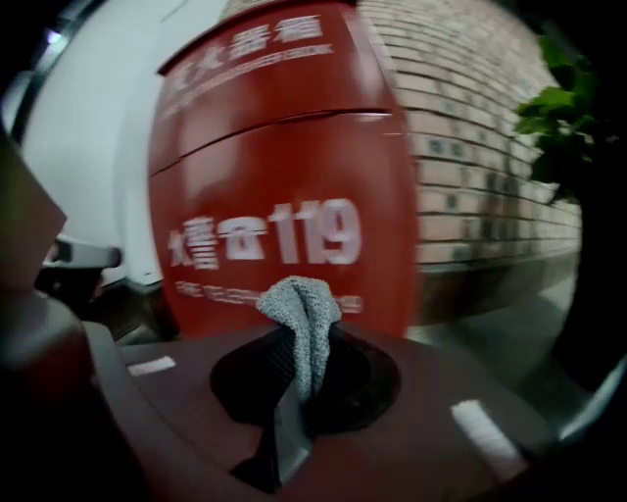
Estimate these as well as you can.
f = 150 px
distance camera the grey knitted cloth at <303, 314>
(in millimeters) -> 92 mm
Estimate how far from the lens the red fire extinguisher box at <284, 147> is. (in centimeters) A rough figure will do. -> 10 cm
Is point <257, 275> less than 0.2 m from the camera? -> yes
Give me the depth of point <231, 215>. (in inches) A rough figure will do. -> 5 in
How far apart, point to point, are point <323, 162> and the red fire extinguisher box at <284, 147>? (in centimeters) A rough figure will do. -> 3 cm
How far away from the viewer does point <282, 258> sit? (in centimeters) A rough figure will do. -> 13 cm
